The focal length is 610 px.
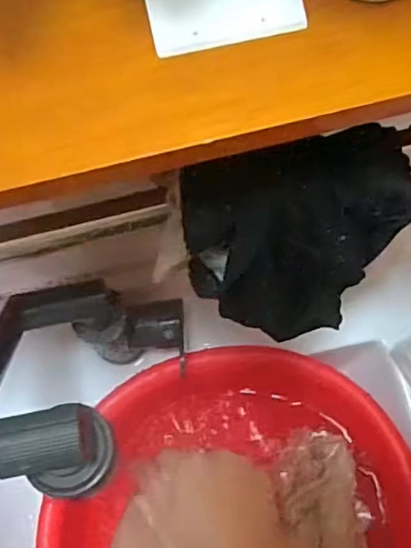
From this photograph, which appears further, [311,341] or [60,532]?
[311,341]

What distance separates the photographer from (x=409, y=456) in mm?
545

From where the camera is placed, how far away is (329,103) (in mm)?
211

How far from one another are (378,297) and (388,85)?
0.39 meters

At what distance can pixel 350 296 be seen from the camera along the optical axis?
22.41 inches

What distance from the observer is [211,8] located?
22.1 centimetres

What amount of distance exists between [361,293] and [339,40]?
0.38 metres

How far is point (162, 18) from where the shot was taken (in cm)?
22.1

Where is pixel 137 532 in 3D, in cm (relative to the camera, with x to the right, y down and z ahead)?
(-5.4, 20.5, 47.1)

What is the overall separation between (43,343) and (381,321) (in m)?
0.32

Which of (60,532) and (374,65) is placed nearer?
(374,65)

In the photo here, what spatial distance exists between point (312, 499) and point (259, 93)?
46.4cm

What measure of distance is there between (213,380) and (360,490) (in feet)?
0.58

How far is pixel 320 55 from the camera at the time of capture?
217mm

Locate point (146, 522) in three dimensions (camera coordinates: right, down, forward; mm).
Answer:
(-47, 198, 473)

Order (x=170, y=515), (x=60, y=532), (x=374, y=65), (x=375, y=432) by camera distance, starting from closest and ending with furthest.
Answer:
1. (x=374, y=65)
2. (x=170, y=515)
3. (x=60, y=532)
4. (x=375, y=432)

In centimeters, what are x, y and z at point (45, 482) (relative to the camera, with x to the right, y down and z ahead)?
(-7.7, 10.1, 28.9)

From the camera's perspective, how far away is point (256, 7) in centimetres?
22.1

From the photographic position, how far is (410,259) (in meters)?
0.58

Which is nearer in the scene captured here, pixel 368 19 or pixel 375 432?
pixel 368 19

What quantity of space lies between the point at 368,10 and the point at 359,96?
35 mm

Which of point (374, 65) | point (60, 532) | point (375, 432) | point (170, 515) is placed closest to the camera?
point (374, 65)

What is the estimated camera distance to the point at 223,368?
1.872ft
